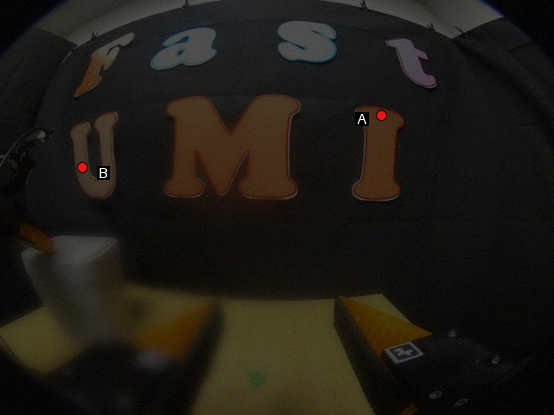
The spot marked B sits five hundred seven millimetres from the camera.
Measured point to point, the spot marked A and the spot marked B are nine hundred fifty-five millimetres apart.
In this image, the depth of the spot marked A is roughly five hundred thirty-nine millimetres.
